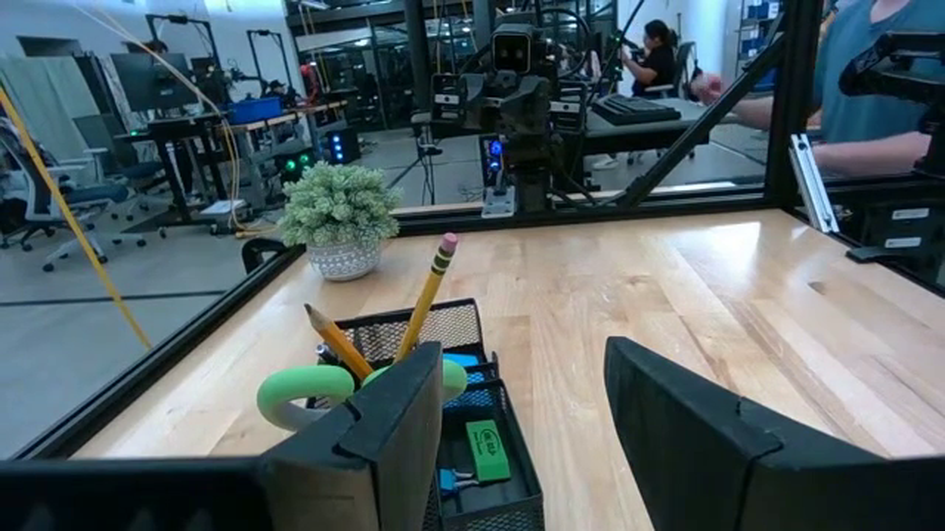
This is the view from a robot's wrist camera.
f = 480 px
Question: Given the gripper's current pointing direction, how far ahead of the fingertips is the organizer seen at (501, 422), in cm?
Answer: 18.5cm.

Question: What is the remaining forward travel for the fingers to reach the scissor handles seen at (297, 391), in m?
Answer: 0.033m.

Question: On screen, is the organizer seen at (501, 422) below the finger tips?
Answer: Yes.

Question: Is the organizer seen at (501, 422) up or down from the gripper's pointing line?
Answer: Down.

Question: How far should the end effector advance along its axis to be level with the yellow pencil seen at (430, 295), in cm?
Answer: 12.5cm.

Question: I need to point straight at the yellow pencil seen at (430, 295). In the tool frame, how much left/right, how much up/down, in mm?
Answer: Left by 34mm and down by 38mm.

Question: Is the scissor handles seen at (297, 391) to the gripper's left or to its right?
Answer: Left.

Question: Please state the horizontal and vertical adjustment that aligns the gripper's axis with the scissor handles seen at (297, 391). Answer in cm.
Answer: Left by 6.7cm and down by 3.3cm.

